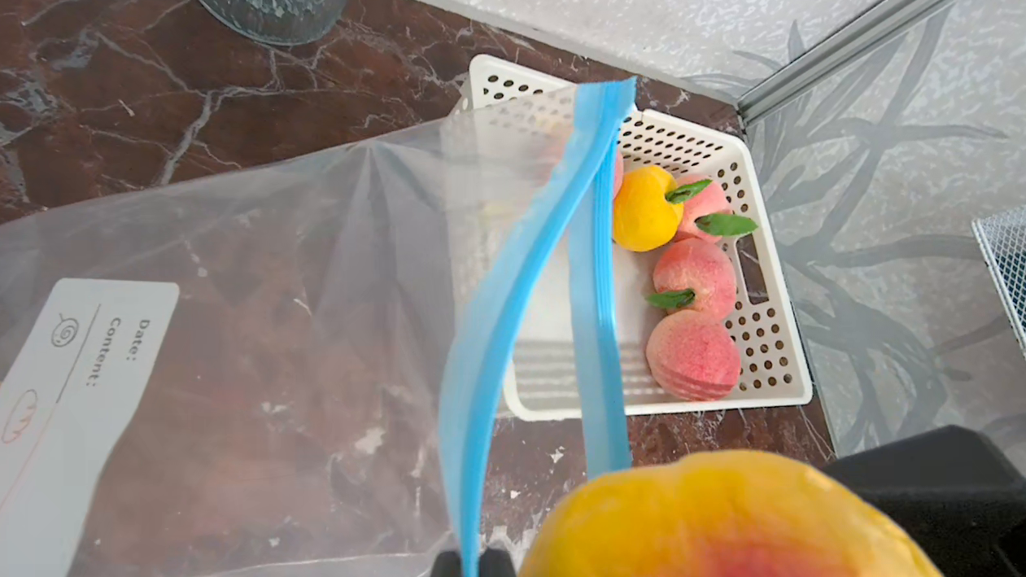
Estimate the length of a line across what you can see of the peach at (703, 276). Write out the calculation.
Actual span ≈ 7.7 cm
Edges: (655, 264), (736, 285)
Span in the image = √((736 − 655)² + (285 − 264)²) = 84 px
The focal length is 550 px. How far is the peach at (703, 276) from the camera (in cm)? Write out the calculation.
Distance = focal length × actual span ÷ span in the image = 550 × 7.7 ÷ 84 = 50.4 cm
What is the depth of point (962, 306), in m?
0.614
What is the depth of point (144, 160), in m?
0.351
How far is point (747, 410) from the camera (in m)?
0.578
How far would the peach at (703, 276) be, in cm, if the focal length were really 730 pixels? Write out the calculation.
Distance = focal length × actual span ÷ span in the image = 730 × 7.7 ÷ 84 = 66.9 cm
